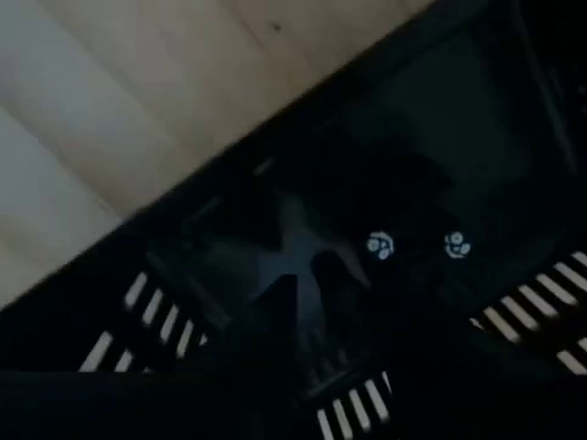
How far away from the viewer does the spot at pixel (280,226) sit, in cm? 11.8
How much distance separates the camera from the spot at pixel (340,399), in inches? 5.5
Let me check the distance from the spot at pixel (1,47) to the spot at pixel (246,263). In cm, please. 8.3
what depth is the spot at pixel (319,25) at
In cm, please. 10.3
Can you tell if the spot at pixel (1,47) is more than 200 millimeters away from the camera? No.
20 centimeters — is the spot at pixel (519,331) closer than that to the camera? Yes.
